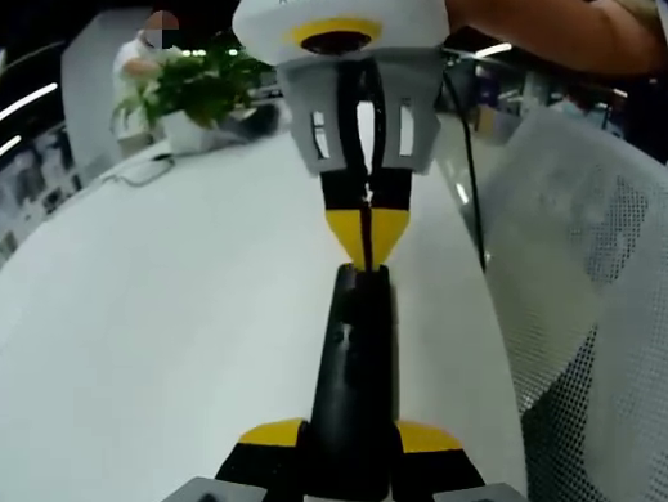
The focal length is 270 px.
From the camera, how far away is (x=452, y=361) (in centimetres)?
14.3

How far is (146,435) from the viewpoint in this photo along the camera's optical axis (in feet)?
0.35

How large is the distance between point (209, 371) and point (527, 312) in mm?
256

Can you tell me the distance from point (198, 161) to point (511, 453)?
0.69 m

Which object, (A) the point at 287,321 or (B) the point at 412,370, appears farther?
(A) the point at 287,321

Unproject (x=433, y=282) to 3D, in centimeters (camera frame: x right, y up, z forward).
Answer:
(7.6, -2.3, 19.8)

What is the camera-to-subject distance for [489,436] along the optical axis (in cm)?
10.0

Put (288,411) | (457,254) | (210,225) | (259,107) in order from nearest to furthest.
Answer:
(288,411)
(457,254)
(210,225)
(259,107)

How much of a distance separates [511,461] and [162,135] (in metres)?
1.63

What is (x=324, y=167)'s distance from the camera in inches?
5.71

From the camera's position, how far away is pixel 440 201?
311mm

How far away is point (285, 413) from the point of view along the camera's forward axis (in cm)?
12.5

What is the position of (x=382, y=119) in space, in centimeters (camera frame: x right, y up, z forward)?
(2.4, 7.0, 12.9)

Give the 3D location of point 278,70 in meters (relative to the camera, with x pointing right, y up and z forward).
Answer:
(-0.030, 0.094, 0.117)

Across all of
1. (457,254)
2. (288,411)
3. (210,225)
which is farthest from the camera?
(210,225)

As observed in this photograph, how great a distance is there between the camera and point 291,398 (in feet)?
0.43

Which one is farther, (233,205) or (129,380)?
(233,205)

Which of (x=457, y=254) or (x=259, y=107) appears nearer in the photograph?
(x=457, y=254)

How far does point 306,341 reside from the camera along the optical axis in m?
0.16

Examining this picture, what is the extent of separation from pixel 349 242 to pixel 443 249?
0.11 metres

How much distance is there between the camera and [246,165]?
468 mm

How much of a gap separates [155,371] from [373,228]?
0.17m

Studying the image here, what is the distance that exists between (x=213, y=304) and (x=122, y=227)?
285 millimetres
